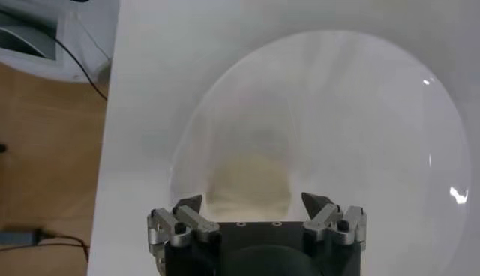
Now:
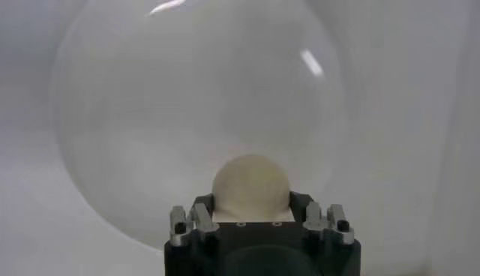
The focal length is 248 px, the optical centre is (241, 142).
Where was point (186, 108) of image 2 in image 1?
[298, 180]
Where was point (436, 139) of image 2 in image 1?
out of view
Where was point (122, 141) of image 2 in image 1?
[229, 208]
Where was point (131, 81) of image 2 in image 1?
[249, 148]
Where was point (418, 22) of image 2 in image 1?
out of view
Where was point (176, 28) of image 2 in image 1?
[302, 99]
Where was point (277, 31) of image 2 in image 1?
[404, 108]
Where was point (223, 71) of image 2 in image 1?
[341, 145]
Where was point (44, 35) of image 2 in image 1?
[174, 96]
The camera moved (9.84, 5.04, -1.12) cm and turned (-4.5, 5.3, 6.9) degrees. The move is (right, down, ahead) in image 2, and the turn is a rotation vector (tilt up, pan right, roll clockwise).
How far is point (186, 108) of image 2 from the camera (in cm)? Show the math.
Match in image 1: (298, 180)
Lens distortion: small
With the camera's turn undone = (298, 180) rotated by (4.5, -5.3, -6.9) degrees = (277, 154)
Shift in x = 277 − 186 = 91 px
Pixels from centre = 277 − 241 = 36 px
Depth = (focal length × move right − pixels from centre × move ahead) ÷ shift = (248 × 9.84 − 36 × (-1.12)) ÷ 91 = (2440.32 − (-40.32)) ÷ 91 = 2480.64 ÷ 91 = 27.3 cm
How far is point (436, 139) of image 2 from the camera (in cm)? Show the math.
Match in image 1: out of view, so can't triangulate
Estimated depth ≈ 36.7 cm
